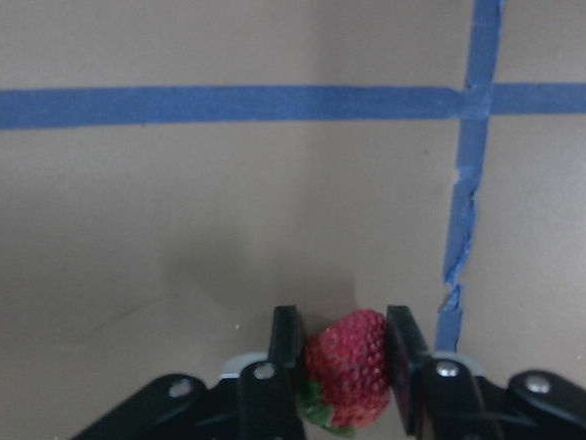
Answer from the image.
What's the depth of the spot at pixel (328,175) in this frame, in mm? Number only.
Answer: 145
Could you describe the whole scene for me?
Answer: Two black gripper fingers at the bottom of the view hold a red strawberry with some green leaves showing. Behind it is a plain greyish-brown surface with strips of blue tape that cross near the upper right. The tape running down the right side looks torn and wrinkled in places.
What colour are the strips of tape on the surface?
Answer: Blue
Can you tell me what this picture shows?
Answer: A black gripper is holding a strawberry above a plain greyish-brown surface marked with strips of tape.
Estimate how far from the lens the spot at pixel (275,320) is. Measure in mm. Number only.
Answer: 145
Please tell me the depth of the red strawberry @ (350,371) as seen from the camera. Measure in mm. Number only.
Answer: 136
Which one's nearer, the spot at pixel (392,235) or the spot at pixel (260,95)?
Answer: spot at pixel (260,95)
